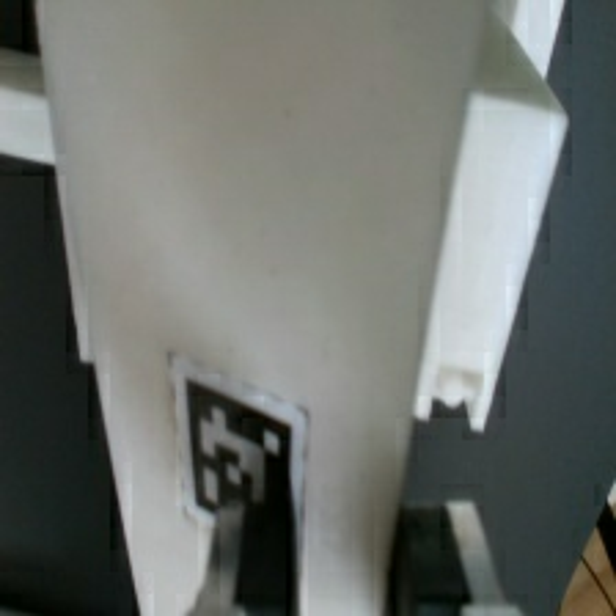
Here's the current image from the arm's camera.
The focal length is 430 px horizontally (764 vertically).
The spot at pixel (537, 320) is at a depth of 28.0 centimeters.
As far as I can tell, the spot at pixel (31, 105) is 20.8 centimeters from the camera.
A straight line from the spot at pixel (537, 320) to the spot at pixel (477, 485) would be 8.8 centimeters long.
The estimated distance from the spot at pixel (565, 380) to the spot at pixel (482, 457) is 6.2 centimeters.
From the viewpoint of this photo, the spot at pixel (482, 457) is 31.9 centimeters away.
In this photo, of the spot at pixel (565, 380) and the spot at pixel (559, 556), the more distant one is the spot at pixel (559, 556).
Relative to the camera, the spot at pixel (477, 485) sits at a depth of 32.8 centimeters.
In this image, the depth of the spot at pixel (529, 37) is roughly 22.1 centimeters.
